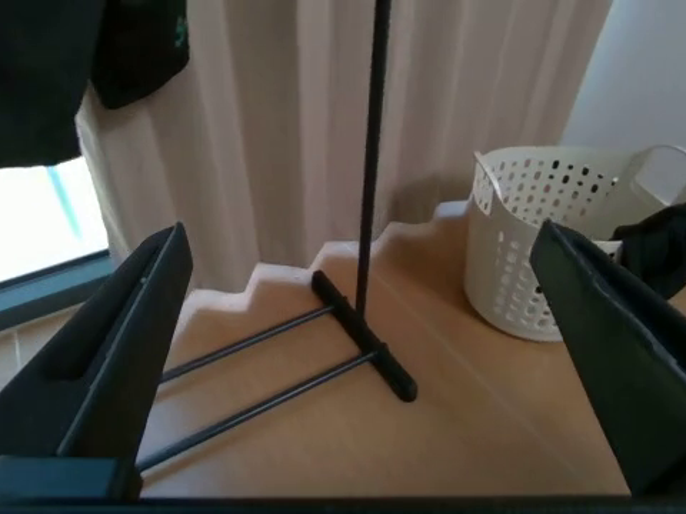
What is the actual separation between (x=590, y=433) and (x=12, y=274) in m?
1.313

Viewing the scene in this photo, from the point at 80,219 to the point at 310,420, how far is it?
73.6 cm

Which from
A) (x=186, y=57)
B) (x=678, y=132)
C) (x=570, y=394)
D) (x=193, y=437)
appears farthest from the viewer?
(x=678, y=132)

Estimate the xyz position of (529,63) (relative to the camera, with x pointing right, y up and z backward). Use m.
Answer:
(0.507, 0.526, -1.275)

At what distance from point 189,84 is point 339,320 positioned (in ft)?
1.970

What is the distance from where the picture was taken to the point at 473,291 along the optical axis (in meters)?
1.100

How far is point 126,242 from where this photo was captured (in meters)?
0.864

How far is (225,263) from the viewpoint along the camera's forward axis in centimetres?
105.5

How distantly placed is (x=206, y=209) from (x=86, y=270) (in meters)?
0.400

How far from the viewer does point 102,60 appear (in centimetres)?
55.8

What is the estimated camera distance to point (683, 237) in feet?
2.862

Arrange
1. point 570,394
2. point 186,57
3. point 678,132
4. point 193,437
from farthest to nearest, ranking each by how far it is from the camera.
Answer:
point 678,132
point 570,394
point 193,437
point 186,57

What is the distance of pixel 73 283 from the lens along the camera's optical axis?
1086 mm

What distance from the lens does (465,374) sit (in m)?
1.002

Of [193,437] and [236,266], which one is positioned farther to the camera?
[236,266]

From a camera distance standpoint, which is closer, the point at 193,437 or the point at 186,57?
the point at 186,57

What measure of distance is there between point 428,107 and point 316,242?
1.406ft

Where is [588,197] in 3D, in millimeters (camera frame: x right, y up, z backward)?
(600, 145, -1153)

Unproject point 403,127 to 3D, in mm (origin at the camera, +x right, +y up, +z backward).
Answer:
(151, 321, -1163)

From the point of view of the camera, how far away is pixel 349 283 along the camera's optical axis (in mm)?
1211

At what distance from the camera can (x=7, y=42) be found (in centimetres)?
36.7

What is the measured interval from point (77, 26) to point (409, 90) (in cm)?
81.9

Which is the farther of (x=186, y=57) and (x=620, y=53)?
(x=620, y=53)
